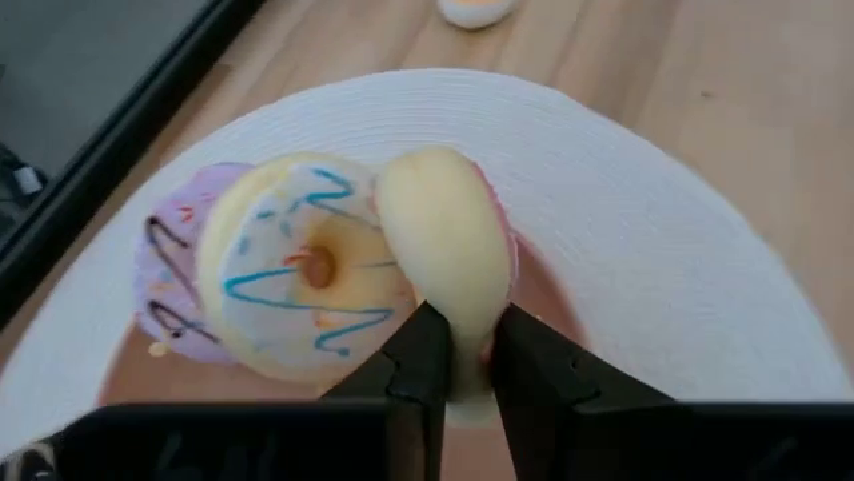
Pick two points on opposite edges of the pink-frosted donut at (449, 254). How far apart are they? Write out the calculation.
Real size ~ 2.3 cm
Opposite edges: (419, 293), (517, 258)
Apparent size = sqrt((517 - 419)**2 + (293 - 258)**2) = 104 px
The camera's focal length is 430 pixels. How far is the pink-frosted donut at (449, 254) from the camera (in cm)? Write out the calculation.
Depth = focal length * real size / apparent size = 430 * 2.3 / 104 = 9.5 cm
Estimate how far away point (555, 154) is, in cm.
21.6
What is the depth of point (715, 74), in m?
0.224
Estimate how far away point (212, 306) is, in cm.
12.6
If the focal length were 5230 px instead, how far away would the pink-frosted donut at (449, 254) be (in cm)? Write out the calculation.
Depth = focal length * real size / apparent size = 5230 * 2.3 / 104 = 115.7 cm
